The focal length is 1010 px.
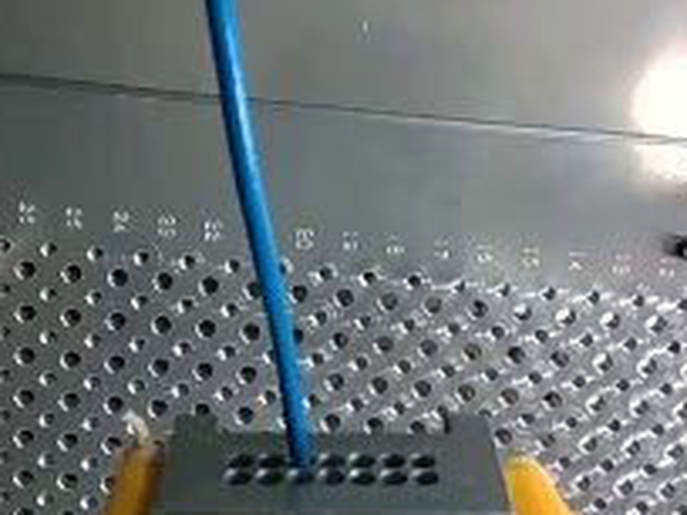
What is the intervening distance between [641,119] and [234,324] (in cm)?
19.5

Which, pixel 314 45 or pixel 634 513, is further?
pixel 634 513

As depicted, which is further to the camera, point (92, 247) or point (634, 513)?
point (634, 513)

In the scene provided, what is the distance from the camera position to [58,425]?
0.457 m

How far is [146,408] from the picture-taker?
0.457 m

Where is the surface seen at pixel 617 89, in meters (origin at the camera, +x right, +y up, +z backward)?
(0.114, 0.069, -0.432)

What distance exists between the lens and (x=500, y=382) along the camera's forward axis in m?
0.460

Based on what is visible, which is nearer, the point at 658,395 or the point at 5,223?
the point at 5,223

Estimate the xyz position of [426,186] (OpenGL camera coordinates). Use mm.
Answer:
(35, 30, -439)

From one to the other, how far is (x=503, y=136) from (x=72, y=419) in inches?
9.03

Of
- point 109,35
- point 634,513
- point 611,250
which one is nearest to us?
point 109,35

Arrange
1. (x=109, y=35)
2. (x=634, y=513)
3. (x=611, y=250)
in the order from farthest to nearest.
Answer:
(x=634, y=513), (x=611, y=250), (x=109, y=35)

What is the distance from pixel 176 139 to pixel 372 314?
0.114 metres

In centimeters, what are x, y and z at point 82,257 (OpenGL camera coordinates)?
(-11.4, 0.0, -44.0)

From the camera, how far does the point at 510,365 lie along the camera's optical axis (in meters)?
0.459

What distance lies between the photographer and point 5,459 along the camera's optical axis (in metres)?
0.463

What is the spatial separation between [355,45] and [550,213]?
110 millimetres

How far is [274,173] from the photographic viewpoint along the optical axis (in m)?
0.436

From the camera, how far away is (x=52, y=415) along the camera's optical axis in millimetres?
460

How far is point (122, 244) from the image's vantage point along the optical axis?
440 mm

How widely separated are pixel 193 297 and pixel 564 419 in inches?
7.02

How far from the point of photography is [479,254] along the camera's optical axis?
447 mm

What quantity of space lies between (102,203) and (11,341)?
7.6cm
